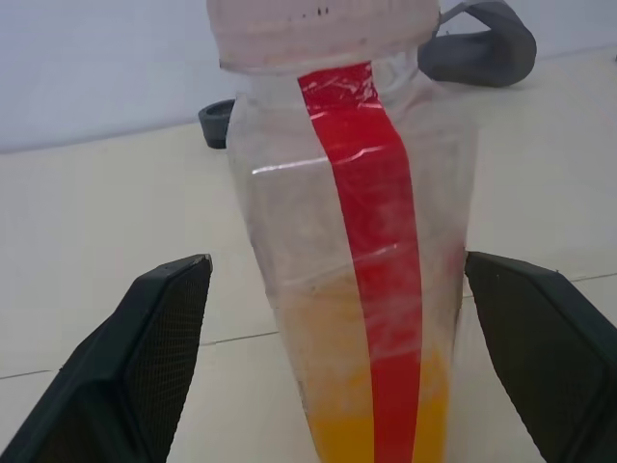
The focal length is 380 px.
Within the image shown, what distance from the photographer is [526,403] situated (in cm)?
7.2

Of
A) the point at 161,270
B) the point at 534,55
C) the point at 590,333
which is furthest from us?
the point at 534,55

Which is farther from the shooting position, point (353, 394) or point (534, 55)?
point (534, 55)

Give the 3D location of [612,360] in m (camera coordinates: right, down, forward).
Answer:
(0.046, 0.019, 0.057)

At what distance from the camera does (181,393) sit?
78mm

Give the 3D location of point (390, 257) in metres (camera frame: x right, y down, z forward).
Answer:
(0.015, 0.004, 0.068)

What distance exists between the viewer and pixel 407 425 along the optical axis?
8.9cm

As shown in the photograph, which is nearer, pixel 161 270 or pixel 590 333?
pixel 590 333

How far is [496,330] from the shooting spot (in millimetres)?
83

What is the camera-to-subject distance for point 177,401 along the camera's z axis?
75mm

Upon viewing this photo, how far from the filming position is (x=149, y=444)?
0.211 feet

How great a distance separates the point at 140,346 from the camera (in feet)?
0.20

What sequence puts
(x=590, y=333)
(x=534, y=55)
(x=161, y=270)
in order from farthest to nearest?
(x=534, y=55), (x=161, y=270), (x=590, y=333)

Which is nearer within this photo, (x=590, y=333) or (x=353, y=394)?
(x=590, y=333)

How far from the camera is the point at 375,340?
7.6 cm

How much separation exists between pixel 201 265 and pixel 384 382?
51mm

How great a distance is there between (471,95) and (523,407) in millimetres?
402

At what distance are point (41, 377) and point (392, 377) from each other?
193mm

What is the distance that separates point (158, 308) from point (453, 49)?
423 millimetres

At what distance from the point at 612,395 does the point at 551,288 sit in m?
0.02

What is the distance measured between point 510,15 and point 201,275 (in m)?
0.40

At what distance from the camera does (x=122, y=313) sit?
6.6 centimetres

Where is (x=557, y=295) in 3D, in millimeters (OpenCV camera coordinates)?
(45, 11, 68)
